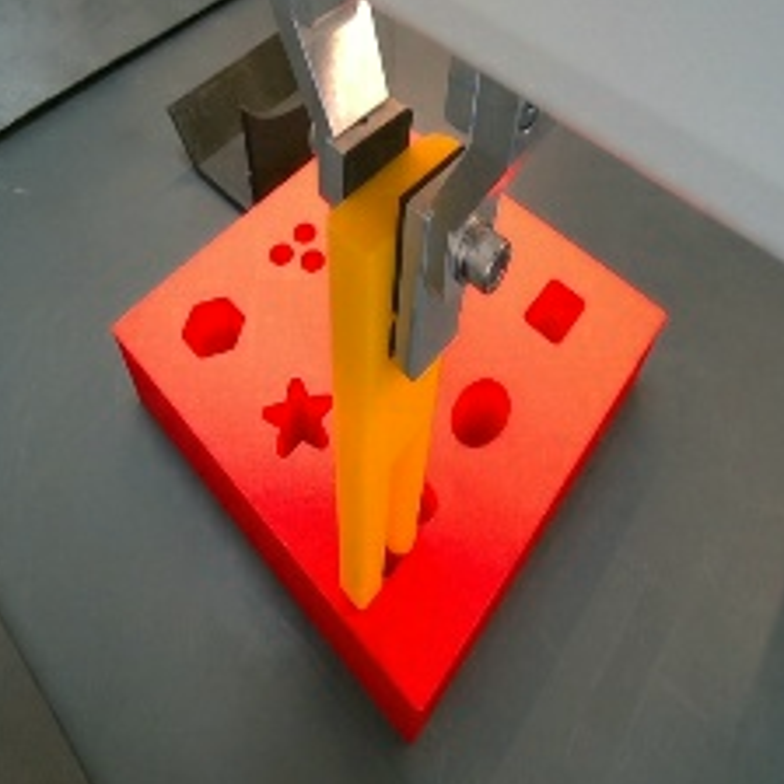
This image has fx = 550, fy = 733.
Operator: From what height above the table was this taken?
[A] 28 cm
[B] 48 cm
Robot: [A]
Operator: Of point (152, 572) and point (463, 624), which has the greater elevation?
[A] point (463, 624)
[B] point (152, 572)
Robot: [A]
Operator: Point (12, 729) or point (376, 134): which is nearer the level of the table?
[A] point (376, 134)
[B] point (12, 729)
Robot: [B]
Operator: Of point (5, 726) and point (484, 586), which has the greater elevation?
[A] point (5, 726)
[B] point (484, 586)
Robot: [B]
